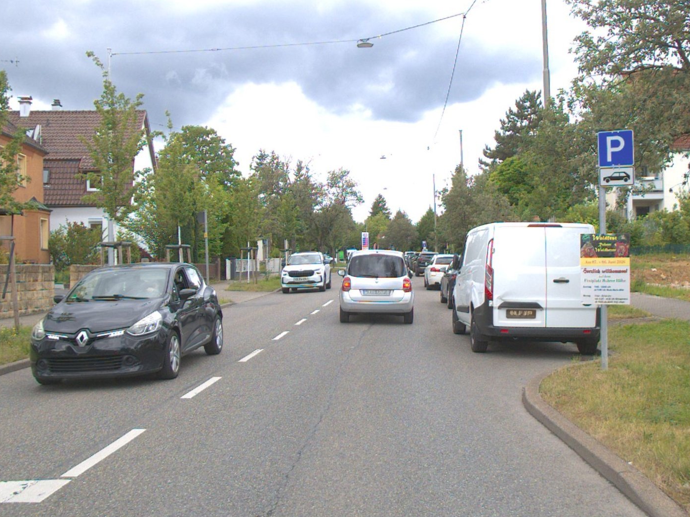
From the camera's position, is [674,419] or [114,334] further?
[114,334]

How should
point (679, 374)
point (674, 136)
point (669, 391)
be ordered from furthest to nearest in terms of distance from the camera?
point (674, 136)
point (679, 374)
point (669, 391)

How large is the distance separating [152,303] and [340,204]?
215 feet

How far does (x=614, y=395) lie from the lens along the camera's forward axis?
315 inches

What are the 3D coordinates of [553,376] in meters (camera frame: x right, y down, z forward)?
(2.49, 1.34, 9.47)

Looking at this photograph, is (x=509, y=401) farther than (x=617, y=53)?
No

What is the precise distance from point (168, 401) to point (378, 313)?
8786 millimetres

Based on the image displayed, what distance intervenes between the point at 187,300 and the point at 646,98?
21.6 ft

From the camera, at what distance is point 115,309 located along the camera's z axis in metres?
9.96

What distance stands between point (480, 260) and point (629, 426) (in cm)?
625

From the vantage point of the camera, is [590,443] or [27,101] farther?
[27,101]

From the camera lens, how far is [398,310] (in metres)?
16.9

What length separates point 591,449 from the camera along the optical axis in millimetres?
6115

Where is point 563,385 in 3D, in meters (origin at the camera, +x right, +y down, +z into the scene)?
(2.46, 1.36, 8.90)

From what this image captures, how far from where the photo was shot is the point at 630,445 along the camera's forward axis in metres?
5.95

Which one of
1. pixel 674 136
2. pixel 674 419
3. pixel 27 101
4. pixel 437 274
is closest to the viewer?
pixel 674 419

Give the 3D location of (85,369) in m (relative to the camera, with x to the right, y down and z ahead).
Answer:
(-3.06, 1.25, 9.52)

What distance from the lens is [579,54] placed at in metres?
11.8

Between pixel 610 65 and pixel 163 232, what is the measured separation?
1198 inches

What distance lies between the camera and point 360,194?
71.7 metres

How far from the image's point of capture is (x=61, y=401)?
352 inches

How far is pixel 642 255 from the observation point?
4069 cm

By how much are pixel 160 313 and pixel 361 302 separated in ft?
23.8
